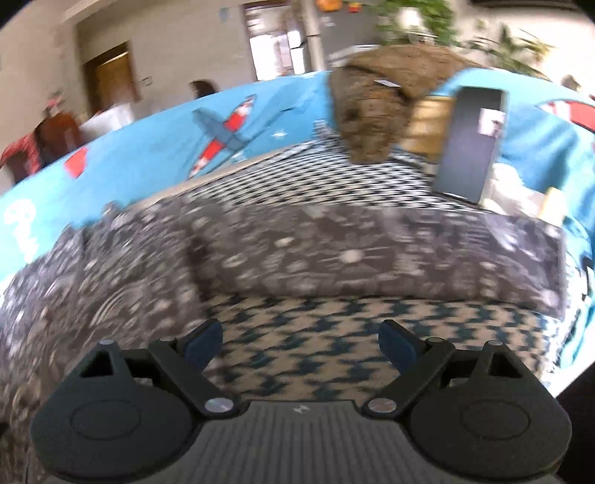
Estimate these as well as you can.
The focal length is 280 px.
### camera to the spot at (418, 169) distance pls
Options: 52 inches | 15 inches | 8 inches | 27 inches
15 inches

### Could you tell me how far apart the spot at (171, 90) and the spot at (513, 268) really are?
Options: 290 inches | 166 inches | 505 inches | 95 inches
166 inches

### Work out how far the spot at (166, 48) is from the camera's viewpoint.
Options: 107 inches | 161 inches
107 inches

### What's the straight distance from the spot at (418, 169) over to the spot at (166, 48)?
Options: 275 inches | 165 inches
165 inches

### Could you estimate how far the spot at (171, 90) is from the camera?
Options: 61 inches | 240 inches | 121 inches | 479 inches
121 inches

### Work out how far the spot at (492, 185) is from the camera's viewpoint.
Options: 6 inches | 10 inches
10 inches

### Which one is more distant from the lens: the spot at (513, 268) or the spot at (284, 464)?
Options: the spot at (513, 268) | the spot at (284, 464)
the spot at (513, 268)

